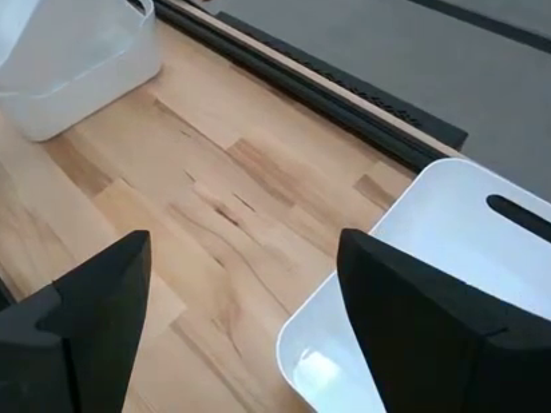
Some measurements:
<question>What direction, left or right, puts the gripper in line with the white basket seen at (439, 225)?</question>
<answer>It's right for the white basket seen at (439, 225).</answer>
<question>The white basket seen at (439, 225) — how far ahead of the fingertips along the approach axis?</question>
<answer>21.6 centimeters or so.</answer>
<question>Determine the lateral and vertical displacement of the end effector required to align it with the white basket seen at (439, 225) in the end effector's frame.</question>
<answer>Shift 17.1 centimeters right and 10.4 centimeters down.</answer>
